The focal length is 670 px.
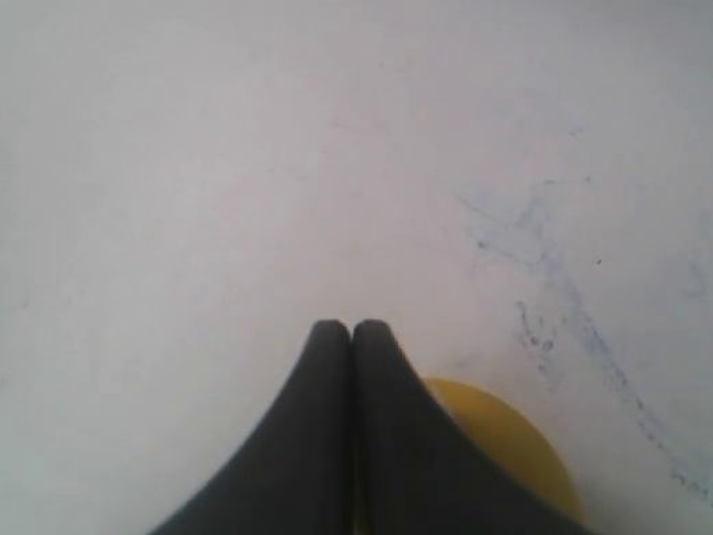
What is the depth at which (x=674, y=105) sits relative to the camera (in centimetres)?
18.4

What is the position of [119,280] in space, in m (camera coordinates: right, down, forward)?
(-0.070, 0.004, 0.197)

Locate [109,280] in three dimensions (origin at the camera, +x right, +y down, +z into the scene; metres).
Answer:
(-0.073, 0.004, 0.197)

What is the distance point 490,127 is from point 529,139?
11 millimetres

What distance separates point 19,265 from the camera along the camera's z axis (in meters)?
0.203

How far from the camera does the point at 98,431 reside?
0.618 feet

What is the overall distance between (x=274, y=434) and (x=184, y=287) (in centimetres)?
11.4

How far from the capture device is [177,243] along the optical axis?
0.643 feet

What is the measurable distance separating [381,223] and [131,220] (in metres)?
0.075

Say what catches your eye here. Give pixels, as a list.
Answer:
- ball (520, 442)

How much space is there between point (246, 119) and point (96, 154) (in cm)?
4.9

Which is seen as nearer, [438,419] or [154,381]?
[438,419]

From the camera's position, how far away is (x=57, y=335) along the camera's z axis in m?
0.196

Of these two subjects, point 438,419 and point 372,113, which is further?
point 372,113

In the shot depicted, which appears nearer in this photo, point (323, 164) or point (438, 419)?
point (438, 419)

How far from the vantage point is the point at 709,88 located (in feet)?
0.604

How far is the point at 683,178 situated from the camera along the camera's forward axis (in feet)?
0.595

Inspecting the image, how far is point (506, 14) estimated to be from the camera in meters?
0.194
